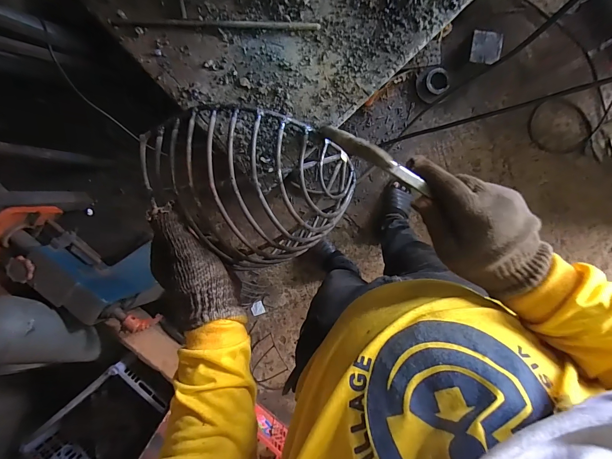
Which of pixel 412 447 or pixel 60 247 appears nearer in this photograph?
pixel 412 447

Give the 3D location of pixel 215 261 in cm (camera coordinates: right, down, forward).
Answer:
(-9.5, 3.4, 33.8)

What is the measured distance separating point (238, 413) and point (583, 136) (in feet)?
4.88

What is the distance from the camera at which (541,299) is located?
0.28 m

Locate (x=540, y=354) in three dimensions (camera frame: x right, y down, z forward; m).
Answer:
(0.196, 0.105, 0.268)

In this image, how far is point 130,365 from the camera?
1066 mm

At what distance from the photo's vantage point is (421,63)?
1.00 m

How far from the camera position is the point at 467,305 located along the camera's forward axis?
29.2 centimetres

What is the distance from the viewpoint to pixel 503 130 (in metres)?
1.20

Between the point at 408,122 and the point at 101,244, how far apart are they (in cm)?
133.8

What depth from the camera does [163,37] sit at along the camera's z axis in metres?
0.32

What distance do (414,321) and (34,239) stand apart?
3.640 feet

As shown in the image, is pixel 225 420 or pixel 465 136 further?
pixel 465 136

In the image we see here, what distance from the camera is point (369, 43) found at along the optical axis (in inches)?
12.36

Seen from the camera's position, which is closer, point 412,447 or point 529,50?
point 412,447

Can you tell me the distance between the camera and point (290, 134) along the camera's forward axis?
1.055ft

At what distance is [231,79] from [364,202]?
953mm

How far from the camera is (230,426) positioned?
30.6cm

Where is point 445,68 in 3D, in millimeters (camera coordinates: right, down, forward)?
(498, -576, 1147)

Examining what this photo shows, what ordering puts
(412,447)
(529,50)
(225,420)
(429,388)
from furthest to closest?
(529,50) → (225,420) → (429,388) → (412,447)

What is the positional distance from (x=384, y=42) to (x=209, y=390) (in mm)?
381

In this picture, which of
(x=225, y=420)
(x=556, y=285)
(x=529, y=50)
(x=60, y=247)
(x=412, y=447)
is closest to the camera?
(x=412, y=447)

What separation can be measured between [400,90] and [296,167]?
105.5 centimetres
